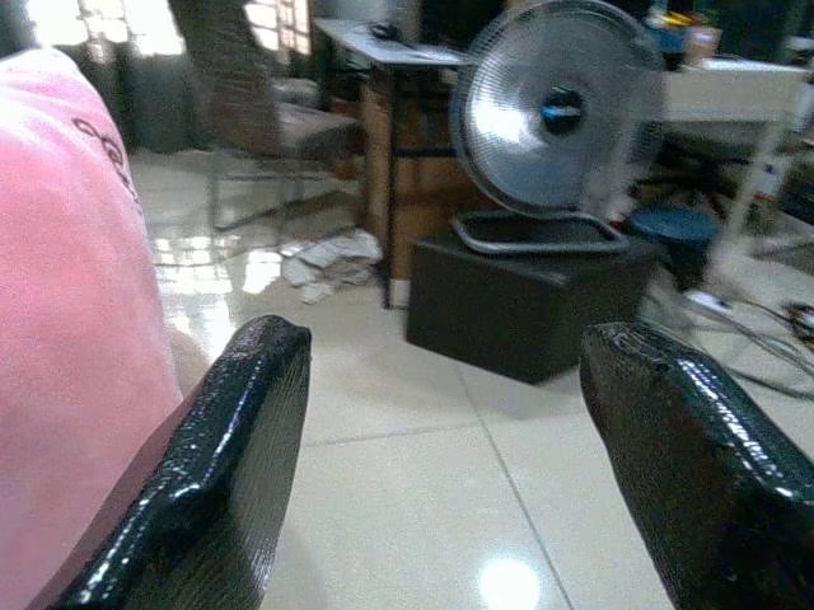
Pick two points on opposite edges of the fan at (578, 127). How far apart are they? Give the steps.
Physical span ≈ 43.1 cm
Edges: (452, 127), (658, 127)
Apparent span = 658 − 452 = 206 px
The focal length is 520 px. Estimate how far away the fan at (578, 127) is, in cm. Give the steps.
Depth = focal length × physical span / apparent span = 520 × 43.1 / 206 = 108.8 cm
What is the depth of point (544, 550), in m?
0.890
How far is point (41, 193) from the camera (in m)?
0.237
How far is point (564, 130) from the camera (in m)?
1.062
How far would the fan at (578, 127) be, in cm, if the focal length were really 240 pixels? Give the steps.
Depth = focal length × physical span / apparent span = 240 × 43.1 / 206 = 50.2 cm
